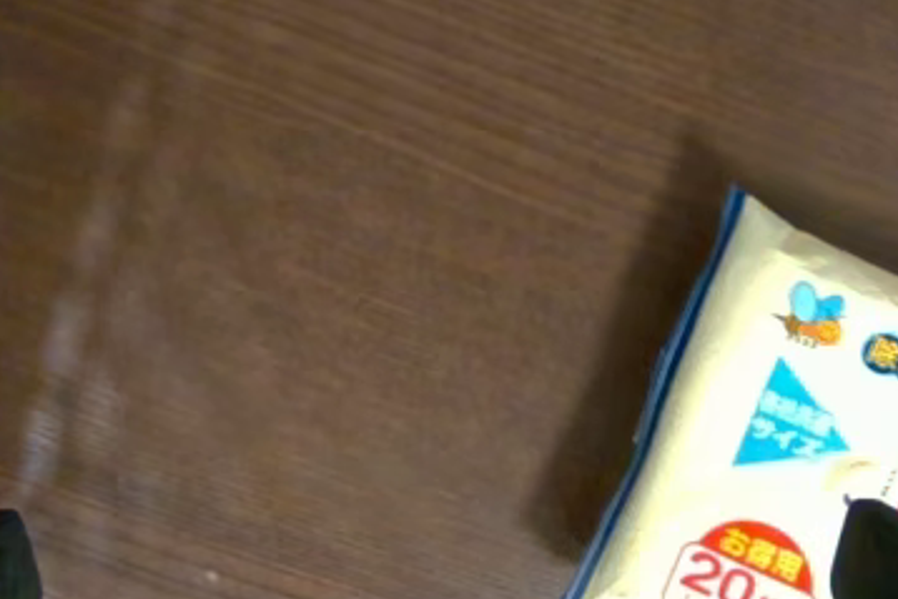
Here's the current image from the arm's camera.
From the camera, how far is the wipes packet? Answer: 22.3 cm
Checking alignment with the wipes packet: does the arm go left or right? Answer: Right
